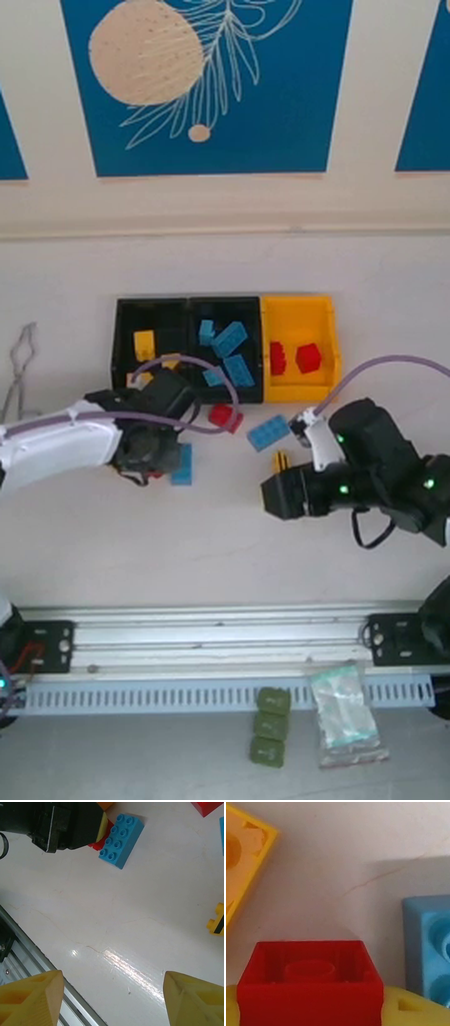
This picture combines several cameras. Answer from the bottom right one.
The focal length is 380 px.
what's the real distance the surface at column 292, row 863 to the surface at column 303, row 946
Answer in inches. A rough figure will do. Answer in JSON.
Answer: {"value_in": 1}
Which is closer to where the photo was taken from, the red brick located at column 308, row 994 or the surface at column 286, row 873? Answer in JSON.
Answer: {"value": "red brick located at column 308, row 994"}
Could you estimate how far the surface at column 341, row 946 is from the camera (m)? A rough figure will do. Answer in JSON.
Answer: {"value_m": 0.10}
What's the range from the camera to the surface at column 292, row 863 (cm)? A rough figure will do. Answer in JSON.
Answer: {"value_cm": 11}
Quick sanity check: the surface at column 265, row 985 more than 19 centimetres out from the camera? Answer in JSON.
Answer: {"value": false}
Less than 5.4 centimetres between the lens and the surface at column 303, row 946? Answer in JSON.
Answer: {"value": false}
